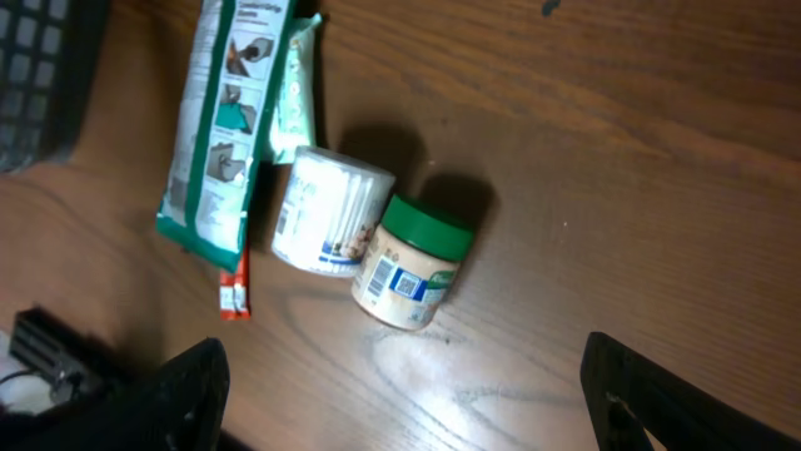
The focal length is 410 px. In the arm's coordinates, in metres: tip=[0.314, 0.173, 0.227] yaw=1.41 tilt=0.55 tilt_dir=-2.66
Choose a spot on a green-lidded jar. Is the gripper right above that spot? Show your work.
Green-lidded jar: at (421, 242)
Going straight down, the gripper lands at: (502, 269)
Offset right in the image ≈ -0.046 m
Offset up in the image ≈ 0.023 m
Image right, in the arm's axes = (cos(yaw), sin(yaw)) = (cos(1.41), sin(1.41)) = (0.160, 0.987)
Image up, in the arm's axes = (-sin(yaw), cos(yaw)) = (-0.987, 0.160)
Move = offset right * image right + offset up * image up = -0.046 * (0.160, 0.987) + 0.023 * (-0.987, 0.160) = (-0.030, -0.042) m
Goal = tip + move = (0.314, 0.173) + (-0.030, -0.042) = (0.284, 0.131) m
Length of the move = sqrt((-0.030)^2 + (-0.042)^2) = 0.052 m
Lined up (within 0.02 m)? 0.052 >= 0.02, so no
